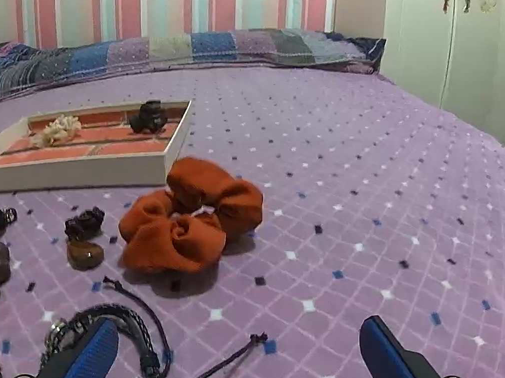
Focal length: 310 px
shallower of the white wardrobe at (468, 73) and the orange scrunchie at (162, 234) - The orange scrunchie.
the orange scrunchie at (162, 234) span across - 3.2 inches.
